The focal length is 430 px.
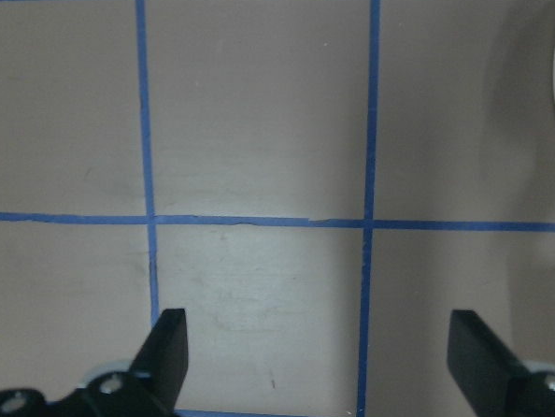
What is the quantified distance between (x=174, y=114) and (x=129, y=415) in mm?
400

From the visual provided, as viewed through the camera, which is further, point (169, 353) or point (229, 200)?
point (229, 200)

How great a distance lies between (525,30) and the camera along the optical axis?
1.374 feet

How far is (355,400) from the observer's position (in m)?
0.477

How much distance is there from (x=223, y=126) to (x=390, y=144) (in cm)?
17.3

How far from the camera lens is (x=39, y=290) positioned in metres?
0.490

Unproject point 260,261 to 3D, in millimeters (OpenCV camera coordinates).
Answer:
(-19, 57, 468)

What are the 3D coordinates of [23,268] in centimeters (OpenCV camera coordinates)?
(-28.5, 6.8, 48.8)

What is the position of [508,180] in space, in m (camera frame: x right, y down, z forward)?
(0.237, -0.028, 0.440)

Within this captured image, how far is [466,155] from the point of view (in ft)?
1.440

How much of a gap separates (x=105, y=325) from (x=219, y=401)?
0.508 feet

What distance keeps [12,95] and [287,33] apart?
0.302 meters

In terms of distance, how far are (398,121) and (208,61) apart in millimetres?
204

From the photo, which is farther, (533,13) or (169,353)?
(533,13)

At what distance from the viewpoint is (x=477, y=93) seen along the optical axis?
430mm

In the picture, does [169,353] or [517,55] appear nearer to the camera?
[169,353]

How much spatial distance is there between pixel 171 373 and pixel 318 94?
0.369 metres

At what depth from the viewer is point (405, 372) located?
1.541 feet

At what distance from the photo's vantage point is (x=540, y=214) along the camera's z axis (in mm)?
441

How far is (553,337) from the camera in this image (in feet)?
1.488

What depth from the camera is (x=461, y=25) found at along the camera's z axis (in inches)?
16.66
